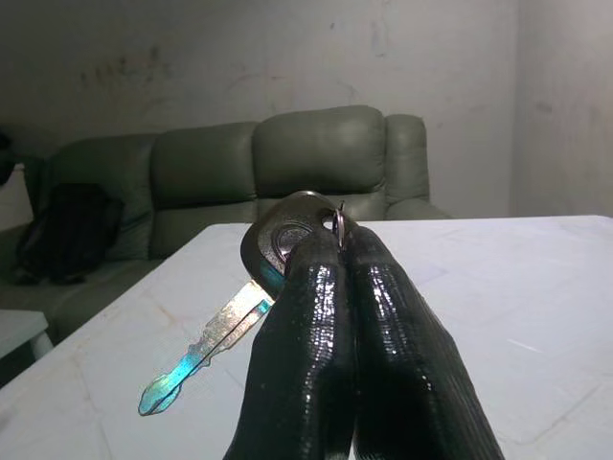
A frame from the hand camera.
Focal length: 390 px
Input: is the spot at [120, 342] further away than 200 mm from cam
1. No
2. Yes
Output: 2
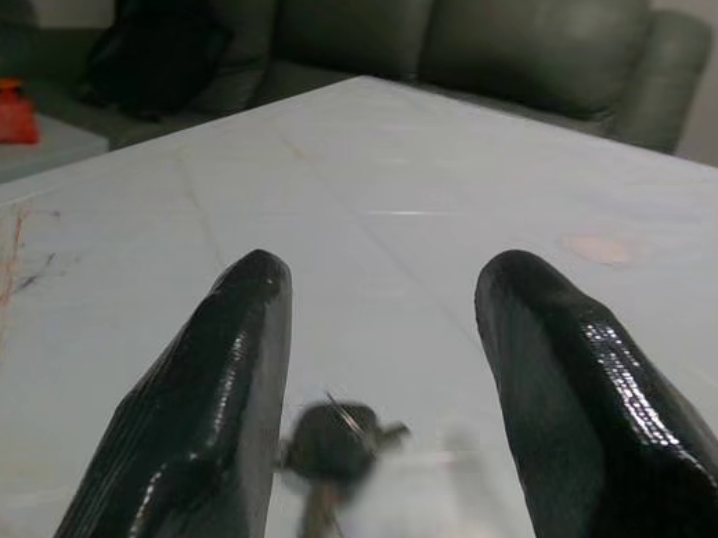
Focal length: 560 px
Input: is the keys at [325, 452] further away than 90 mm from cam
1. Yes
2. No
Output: 1
